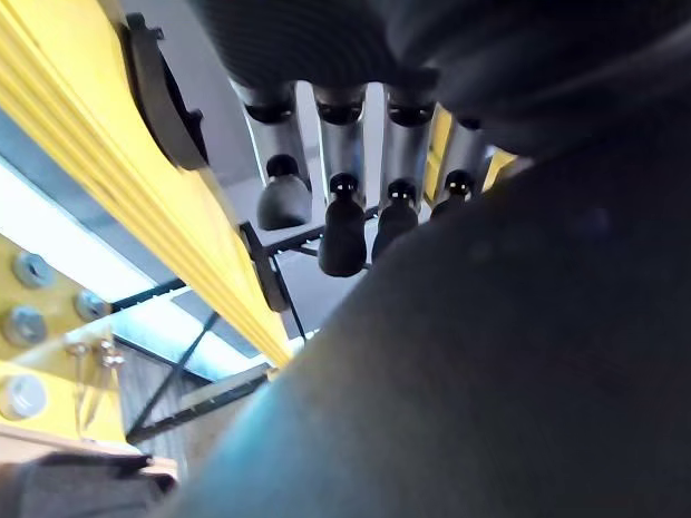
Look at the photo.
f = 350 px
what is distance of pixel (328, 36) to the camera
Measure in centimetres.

6.5 centimetres

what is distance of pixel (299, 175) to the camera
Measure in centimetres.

12.4 centimetres

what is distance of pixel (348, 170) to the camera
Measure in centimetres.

12.4 centimetres

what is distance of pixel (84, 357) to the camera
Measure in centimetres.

74.5 centimetres

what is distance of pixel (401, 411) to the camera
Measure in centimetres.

4.9 centimetres

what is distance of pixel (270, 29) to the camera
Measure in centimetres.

6.6 centimetres

